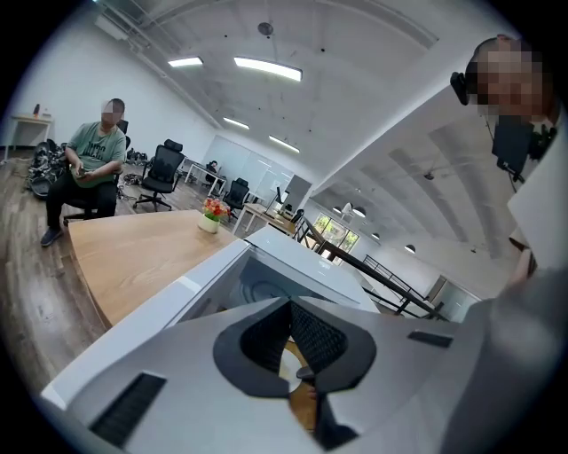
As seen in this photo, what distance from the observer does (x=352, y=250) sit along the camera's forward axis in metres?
5.34

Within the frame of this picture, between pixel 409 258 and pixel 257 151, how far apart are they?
7.82 metres

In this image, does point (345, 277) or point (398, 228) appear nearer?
point (345, 277)

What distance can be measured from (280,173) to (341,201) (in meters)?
3.02

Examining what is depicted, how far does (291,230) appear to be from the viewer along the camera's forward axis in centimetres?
229.8

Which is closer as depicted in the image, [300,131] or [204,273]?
[204,273]

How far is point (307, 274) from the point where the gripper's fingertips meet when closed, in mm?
225

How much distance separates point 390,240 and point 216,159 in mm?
8264

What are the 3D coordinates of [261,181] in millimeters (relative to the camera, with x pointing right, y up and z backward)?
(-972, 1889, -5079)

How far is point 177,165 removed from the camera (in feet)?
5.95

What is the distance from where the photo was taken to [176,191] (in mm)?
2824

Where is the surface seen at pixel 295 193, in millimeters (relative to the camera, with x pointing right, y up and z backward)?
(372, 1443, -5353)

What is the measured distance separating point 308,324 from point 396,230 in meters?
7.09

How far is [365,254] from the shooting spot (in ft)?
17.45

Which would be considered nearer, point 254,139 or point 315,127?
point 315,127

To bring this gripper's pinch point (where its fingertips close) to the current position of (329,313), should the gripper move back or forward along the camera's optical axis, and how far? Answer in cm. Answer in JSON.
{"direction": "back", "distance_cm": 3.4}

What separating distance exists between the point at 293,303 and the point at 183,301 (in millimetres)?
105

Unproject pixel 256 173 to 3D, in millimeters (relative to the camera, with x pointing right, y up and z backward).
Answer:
(-1182, 2207, -5004)

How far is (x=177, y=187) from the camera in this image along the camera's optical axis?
3.08 meters

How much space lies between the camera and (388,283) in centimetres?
124.5

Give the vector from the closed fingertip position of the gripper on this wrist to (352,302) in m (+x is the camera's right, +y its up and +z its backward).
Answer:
(0.174, -0.149, -0.208)

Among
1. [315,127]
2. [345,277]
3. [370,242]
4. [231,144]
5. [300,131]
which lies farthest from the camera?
[370,242]

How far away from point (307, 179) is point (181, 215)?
512.1 cm

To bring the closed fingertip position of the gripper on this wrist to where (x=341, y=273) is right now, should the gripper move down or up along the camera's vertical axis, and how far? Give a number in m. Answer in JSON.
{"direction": "down", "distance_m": 0.115}

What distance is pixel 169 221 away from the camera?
1.898 ft

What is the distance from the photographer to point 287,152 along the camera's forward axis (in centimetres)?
496.6

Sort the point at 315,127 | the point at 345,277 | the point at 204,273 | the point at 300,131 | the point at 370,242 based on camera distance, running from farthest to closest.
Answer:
the point at 370,242 → the point at 300,131 → the point at 315,127 → the point at 345,277 → the point at 204,273
